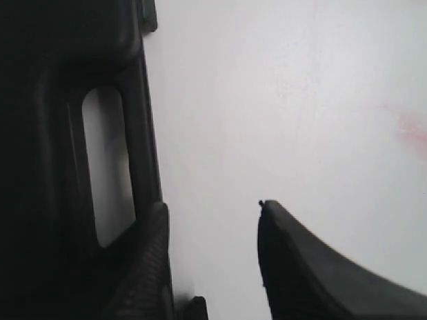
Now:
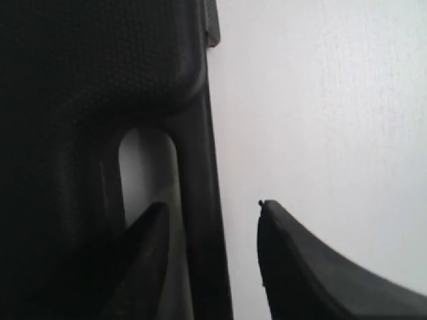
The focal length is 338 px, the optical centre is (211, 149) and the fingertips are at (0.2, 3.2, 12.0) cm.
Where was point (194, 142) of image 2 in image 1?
[133, 91]
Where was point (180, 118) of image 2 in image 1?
[123, 73]
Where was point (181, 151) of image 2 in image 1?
[124, 100]
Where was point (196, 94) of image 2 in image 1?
[133, 57]
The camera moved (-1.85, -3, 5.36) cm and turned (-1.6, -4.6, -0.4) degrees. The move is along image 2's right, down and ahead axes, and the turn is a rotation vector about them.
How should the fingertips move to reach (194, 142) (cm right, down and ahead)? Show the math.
Match in image 1: (133, 91)
Lens distortion: small
With the camera's turn undone = (133, 91) rotated by (1.6, 4.6, 0.4) degrees = (161, 82)
Shift in y = 82 - 142 = -60 px
Pixels from centre = 82 - 149 = -67 px
Depth = (focal length * move down - pixels from centre * move ahead) / shift = (338 * (-3) - (-67) * 5.36) / (-60) = (-1014 - (-359.12)) / (-60) = -654.88 / (-60) = 10.9 cm
Right of the camera = (x - centre x) * depth / focal length = (194 - 211) * 10.9 / 338 = -0.5 cm
Down from the camera = (y - centre y) * depth / focal length = (142 - 149) * 10.9 / 338 = -0.2 cm
Offset = (right, down, depth) - fingertips = (-0.5, -0.2, 10.9) - (0.2, 3.2, 12.0) = (-0.7, -3.4, -1.1) cm
Between the fingers? no
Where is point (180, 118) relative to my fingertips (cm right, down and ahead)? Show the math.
Match in image 1: (123, 73)
Lens distortion: small
With the camera's turn undone = (123, 73) rotated by (1.6, 4.6, 0.4) degrees = (152, 64)
Shift in y = 64 - 118 = -54 px
Pixels from centre = 64 - 149 = -85 px
Depth = (focal length * move down - pixels from centre * move ahead) / shift = (338 * (-3) - (-85) * 5.36) / (-54) = (-1014 - (-455.6)) / (-54) = -558.4 / (-54) = 10.3 cm
Right of the camera = (x - centre x) * depth / focal length = (180 - 211) * 10.3 / 338 = -0.9 cm
Down from the camera = (y - centre y) * depth / focal length = (118 - 149) * 10.3 / 338 = -0.9 cm
Offset = (right, down, depth) - fingertips = (-0.9, -0.9, 10.3) - (0.2, 3.2, 12.0) = (-1.1, -4.1, -1.7) cm
Between the fingers? no
